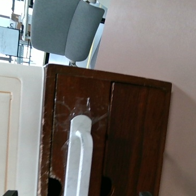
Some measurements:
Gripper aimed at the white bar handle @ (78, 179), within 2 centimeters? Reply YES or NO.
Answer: NO.
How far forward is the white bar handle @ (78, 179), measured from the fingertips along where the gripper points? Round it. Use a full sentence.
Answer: Depth-wise, along the approach, the white bar handle @ (78, 179) lies in front of the fingers by 4 inches.
